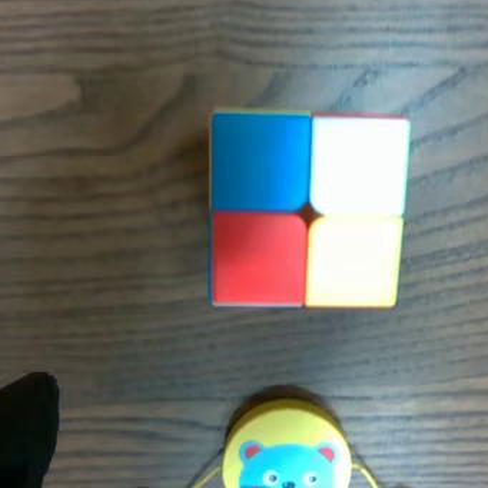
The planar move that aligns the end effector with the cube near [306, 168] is 6 mm to the right and 36 mm up.
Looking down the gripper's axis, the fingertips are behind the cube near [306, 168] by 40 mm.
